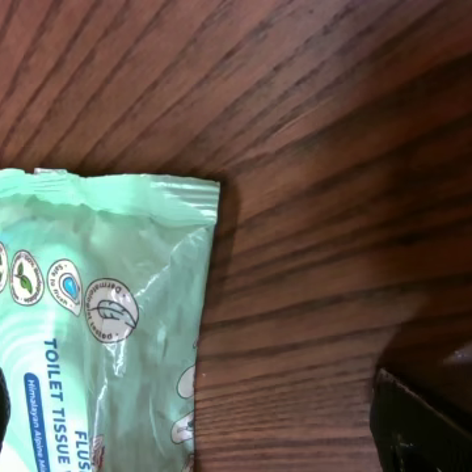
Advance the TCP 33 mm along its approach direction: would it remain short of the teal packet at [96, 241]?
No
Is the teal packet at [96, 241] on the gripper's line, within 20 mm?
No
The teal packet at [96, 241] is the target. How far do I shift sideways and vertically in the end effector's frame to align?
Left: 21 mm and up: 29 mm
